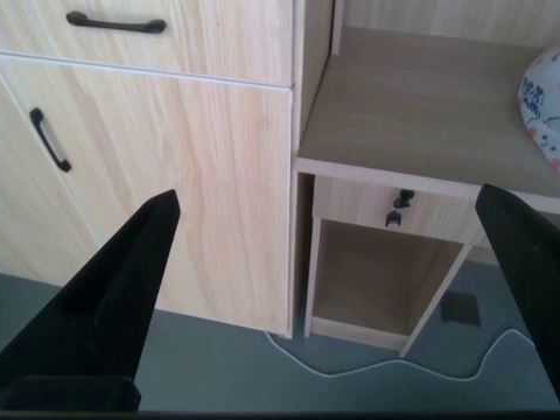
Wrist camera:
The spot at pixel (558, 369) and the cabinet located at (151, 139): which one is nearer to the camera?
The spot at pixel (558, 369).
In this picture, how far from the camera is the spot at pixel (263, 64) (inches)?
Around 18.0in.
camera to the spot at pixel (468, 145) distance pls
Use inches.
Around 22.3in.
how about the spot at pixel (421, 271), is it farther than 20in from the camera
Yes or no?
Yes.
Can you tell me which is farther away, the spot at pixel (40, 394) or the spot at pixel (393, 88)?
The spot at pixel (393, 88).
